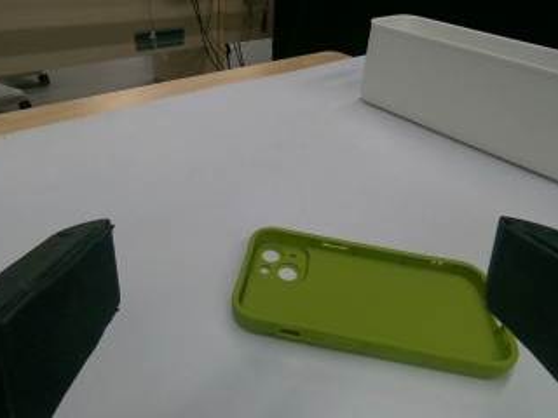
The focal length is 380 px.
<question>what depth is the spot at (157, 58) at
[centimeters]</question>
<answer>Roughly 200.3 centimeters from the viewpoint.</answer>
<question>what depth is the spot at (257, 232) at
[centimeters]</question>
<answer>Roughly 25.4 centimeters from the viewpoint.</answer>
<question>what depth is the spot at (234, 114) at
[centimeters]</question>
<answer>Roughly 42.2 centimeters from the viewpoint.</answer>
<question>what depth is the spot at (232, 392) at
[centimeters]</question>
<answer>Roughly 17.7 centimeters from the viewpoint.</answer>
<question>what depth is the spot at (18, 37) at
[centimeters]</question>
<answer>Roughly 115.0 centimeters from the viewpoint.</answer>
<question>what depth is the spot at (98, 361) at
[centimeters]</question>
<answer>Roughly 18.0 centimeters from the viewpoint.</answer>
